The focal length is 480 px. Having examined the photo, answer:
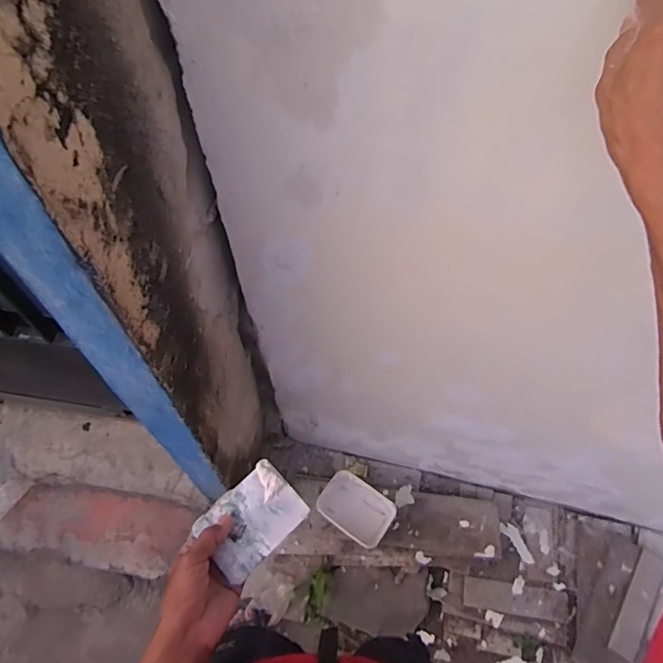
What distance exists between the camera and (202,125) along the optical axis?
582 millimetres

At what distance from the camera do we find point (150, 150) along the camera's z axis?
0.53 m

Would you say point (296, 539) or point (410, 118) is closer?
point (410, 118)

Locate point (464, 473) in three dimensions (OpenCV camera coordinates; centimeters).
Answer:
(38.7, 41.4, 140.7)

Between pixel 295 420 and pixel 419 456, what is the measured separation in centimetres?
36.7

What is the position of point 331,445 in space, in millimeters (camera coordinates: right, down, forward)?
(-1, 343, 1454)

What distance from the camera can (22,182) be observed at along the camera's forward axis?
1.197 ft

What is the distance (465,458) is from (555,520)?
1.368 ft

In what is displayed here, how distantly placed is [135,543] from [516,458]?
110.4 centimetres

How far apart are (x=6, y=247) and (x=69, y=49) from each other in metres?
0.19

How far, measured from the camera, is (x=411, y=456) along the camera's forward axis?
1386 mm

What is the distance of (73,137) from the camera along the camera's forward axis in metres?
0.41

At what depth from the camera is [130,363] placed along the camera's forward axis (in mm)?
617

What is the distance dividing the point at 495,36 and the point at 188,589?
594 mm

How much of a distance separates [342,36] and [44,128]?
0.912ft

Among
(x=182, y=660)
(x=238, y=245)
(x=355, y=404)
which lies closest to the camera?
(x=182, y=660)

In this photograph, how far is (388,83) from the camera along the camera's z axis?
1.648ft

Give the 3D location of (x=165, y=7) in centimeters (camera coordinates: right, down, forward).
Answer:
(-16.0, -31.3, 46.7)

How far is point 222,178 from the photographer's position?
64.8 centimetres

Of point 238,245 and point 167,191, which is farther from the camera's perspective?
point 238,245

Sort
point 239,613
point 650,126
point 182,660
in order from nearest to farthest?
point 650,126 → point 182,660 → point 239,613

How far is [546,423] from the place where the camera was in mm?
1093

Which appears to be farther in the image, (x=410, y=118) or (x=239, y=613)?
(x=239, y=613)
